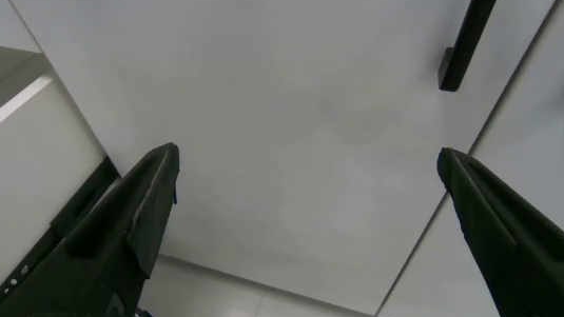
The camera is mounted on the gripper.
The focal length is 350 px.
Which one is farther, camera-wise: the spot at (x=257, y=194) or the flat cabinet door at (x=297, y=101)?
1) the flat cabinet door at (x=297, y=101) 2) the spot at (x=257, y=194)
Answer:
2
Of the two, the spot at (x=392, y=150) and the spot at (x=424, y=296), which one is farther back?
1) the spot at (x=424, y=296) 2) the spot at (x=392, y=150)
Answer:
1
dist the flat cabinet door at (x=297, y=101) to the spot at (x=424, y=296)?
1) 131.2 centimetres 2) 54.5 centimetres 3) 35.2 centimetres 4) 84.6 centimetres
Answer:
3
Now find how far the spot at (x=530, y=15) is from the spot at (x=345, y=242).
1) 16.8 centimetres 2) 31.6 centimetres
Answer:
2
